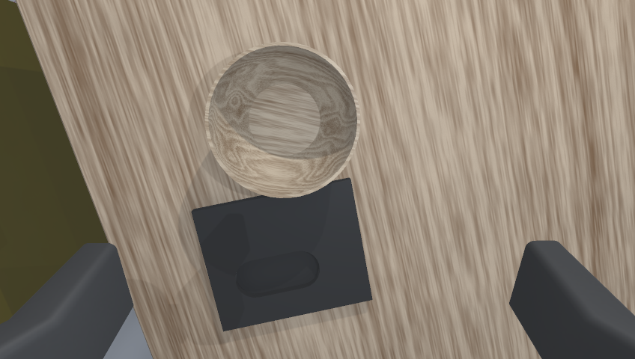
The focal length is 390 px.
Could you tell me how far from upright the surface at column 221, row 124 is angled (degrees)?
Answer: approximately 23°
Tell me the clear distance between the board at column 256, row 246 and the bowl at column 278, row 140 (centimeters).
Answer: approximately 2.2 cm
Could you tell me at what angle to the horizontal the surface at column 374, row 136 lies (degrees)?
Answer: approximately 0°
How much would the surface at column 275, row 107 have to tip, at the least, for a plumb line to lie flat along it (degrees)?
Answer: approximately 90°
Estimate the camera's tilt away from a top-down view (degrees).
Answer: approximately 11°
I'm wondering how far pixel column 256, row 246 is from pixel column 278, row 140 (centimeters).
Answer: approximately 10.8 cm
